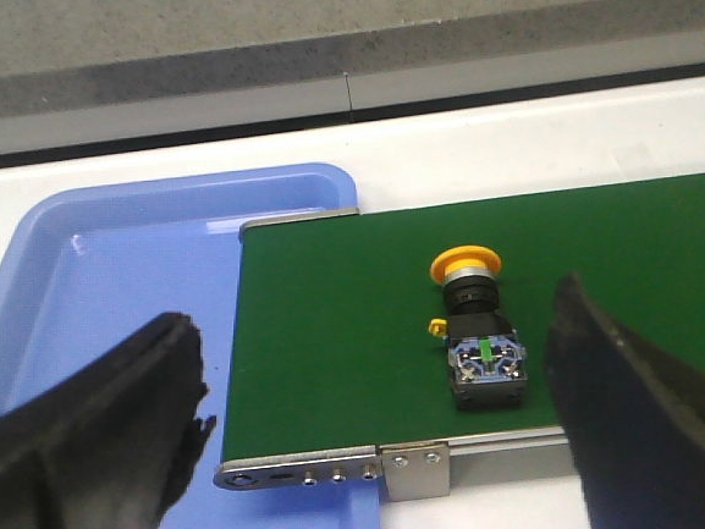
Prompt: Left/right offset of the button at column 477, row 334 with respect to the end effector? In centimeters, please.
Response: right: 5.4 cm

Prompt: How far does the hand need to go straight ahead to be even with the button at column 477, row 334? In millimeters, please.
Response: 161 mm

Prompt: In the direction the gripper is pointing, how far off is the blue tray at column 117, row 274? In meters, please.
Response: 0.323 m

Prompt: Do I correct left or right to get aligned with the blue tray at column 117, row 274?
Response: left

